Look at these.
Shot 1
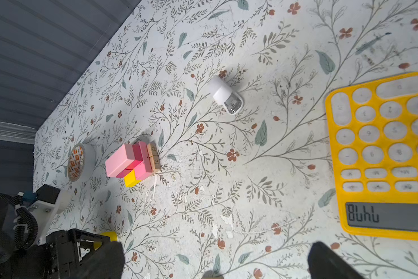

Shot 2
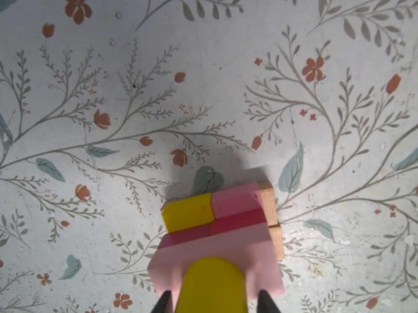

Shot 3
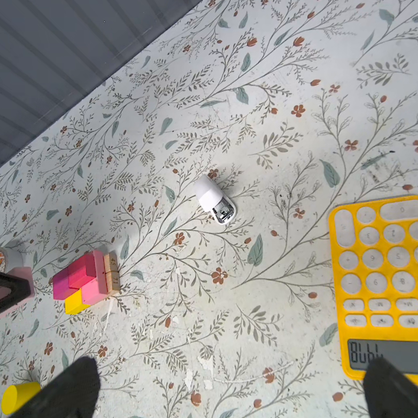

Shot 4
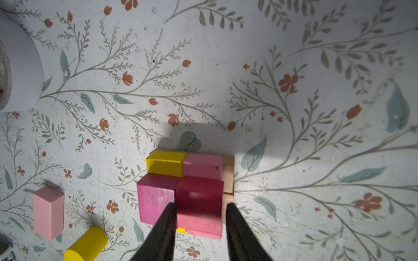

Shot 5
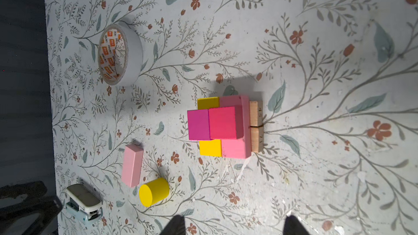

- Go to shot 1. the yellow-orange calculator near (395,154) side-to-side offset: Right by 6 inches.
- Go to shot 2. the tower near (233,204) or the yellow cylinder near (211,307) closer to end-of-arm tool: The yellow cylinder.
